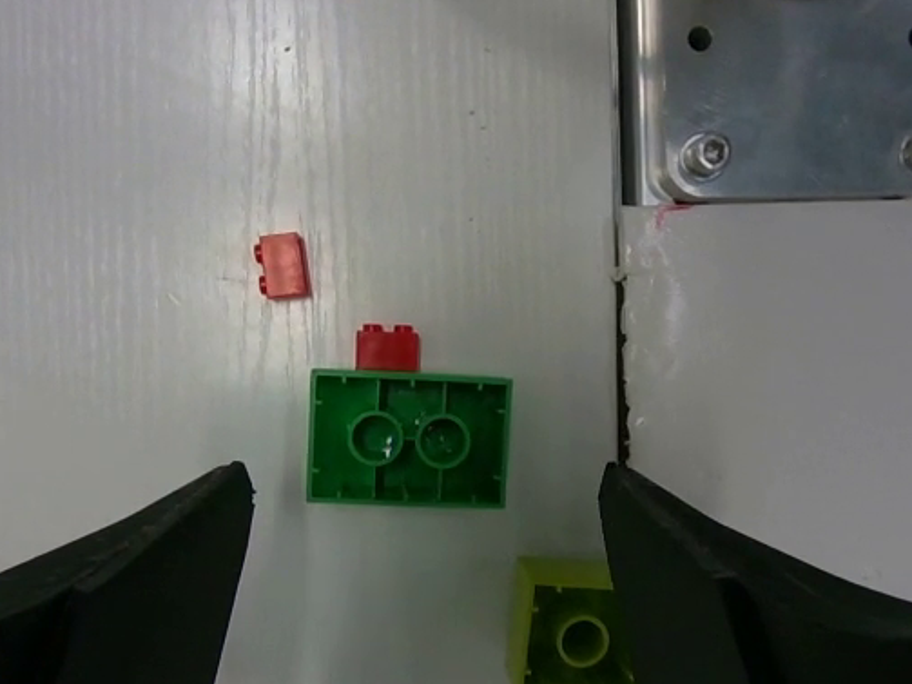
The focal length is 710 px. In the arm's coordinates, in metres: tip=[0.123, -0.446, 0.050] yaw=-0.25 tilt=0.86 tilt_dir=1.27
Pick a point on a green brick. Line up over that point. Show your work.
Green brick: at (397, 439)
Spot straight below the gripper: (420, 471)
Offset right in the picture ≈ -0.005 m
Offset up in the picture ≈ 0.008 m
Picture right, in the arm's axes = (cos(yaw), sin(yaw)) = (cos(-0.25), sin(-0.25)) = (0.969, -0.247)
Picture up, in the arm's axes = (-sin(yaw), cos(yaw)) = (0.247, 0.969)
Move = offset right × picture right + offset up × picture up = -0.005 × (0.969, -0.247) + 0.008 × (0.247, 0.969) = (-0.003, 0.009) m
Goal = tip + move = (0.123, -0.446) + (-0.003, 0.009) = (0.120, -0.437) m
Distance to move = √((-0.003)² + 0.009²) = 0.009 m
Lined up to begin with (within 0.02 m)? 0.009 < 0.02, so yes
